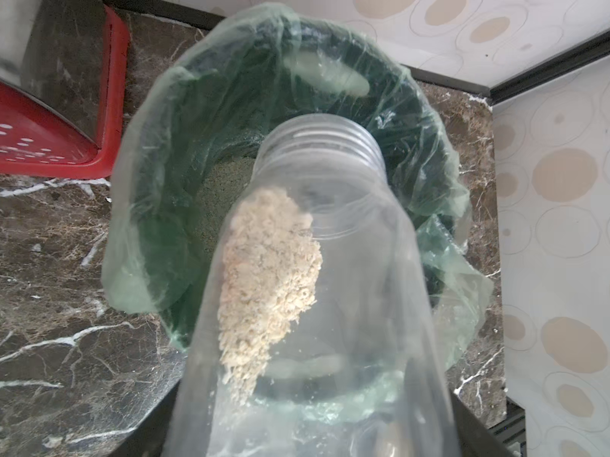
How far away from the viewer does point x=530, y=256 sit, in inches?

24 in

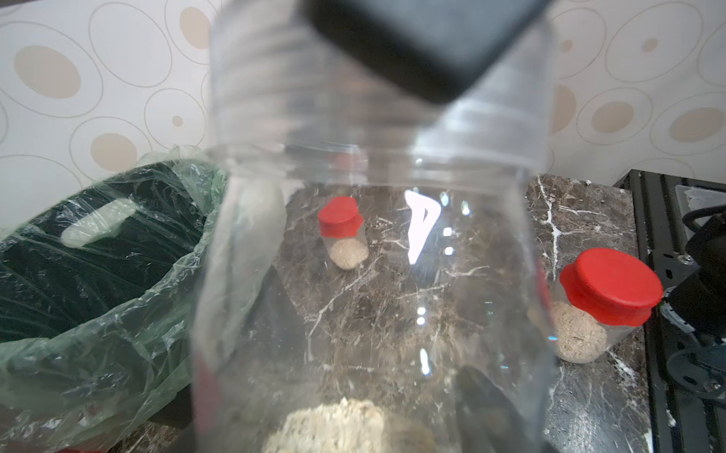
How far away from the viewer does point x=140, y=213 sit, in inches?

11 in

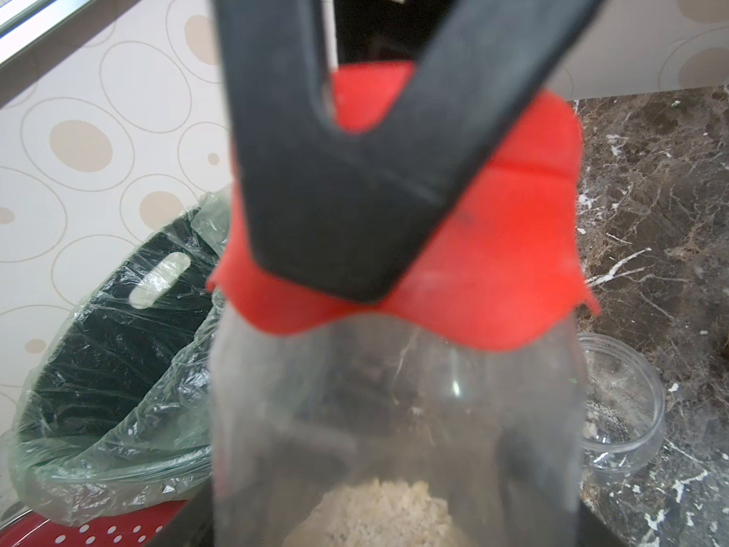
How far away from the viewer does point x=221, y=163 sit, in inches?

21 in

